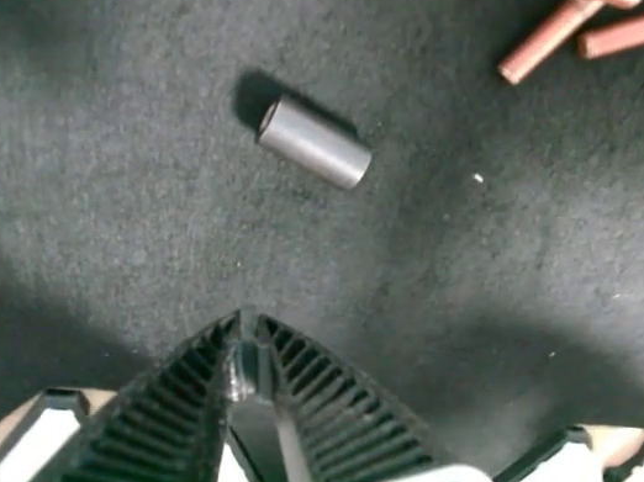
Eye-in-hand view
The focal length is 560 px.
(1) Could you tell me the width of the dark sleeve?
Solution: 1.9 centimeters
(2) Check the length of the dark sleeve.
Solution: 3.6 centimeters
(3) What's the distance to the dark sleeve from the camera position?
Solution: 17.5 centimeters
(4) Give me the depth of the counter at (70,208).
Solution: 19.0 centimeters
